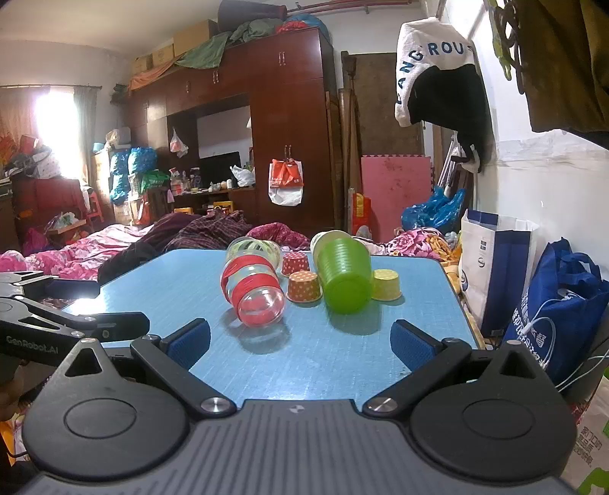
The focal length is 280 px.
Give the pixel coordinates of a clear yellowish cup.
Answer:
(252, 248)

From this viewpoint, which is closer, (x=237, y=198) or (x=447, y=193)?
(x=447, y=193)

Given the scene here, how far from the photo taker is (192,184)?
3333mm

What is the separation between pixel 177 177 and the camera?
3.17 meters

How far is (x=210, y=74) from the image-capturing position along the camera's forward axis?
2581mm

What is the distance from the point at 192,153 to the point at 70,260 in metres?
2.42

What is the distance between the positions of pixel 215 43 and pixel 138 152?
1.57 meters

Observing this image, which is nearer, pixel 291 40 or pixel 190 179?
pixel 291 40

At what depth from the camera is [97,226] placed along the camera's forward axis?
9.450ft

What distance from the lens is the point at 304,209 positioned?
106.04 inches

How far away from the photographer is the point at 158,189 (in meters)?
3.05

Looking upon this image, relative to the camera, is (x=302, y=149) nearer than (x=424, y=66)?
No

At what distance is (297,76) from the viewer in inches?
90.94

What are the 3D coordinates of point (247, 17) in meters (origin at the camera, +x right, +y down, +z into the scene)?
(-0.598, -2.590, 2.240)

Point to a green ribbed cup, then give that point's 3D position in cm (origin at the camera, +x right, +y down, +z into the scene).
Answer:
(344, 277), at (4.7, 2.5, 31.1)

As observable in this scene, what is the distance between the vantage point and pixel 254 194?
281.8 cm

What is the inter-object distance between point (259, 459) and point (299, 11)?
364.9 centimetres

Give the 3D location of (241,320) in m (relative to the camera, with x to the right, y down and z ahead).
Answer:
(-0.066, 0.072, 0.300)

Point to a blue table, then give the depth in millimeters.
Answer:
[342, 361], 249 millimeters

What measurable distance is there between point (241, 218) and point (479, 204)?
1.37 m
